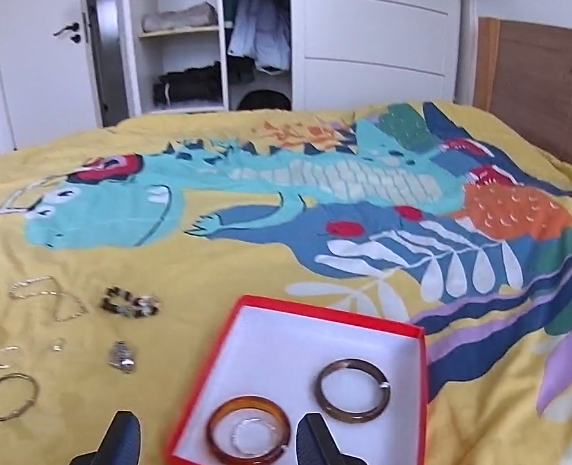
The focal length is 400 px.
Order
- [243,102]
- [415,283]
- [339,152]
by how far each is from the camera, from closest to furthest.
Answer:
[415,283]
[339,152]
[243,102]

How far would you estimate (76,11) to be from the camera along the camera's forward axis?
1542 millimetres

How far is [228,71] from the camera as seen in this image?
5.426 feet

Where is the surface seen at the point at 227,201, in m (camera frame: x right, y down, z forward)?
(-0.103, -0.058, 0.714)

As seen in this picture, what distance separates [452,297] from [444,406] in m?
0.18

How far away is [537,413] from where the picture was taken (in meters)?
0.32

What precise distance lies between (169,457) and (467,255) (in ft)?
1.69

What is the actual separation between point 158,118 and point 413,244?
3.185 feet

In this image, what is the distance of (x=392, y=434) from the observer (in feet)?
1.04

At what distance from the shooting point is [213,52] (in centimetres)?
178.7

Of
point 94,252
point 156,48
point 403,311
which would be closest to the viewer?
point 403,311

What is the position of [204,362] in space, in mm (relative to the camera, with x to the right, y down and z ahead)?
(-84, 134, 387)

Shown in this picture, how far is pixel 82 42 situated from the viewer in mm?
1622

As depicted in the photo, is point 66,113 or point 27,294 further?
point 66,113

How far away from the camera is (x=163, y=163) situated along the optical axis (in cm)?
89.3

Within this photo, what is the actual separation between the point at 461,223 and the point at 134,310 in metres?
0.56

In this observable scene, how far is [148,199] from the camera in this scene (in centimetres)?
73.4

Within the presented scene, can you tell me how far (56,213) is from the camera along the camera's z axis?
68.8 cm

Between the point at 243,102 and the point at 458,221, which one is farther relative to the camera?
the point at 243,102

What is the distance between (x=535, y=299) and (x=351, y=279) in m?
0.27

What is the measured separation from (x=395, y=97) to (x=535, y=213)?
1.19 meters

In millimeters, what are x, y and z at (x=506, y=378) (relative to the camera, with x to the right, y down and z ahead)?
(243, 137, 358)

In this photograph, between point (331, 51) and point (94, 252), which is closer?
point (94, 252)
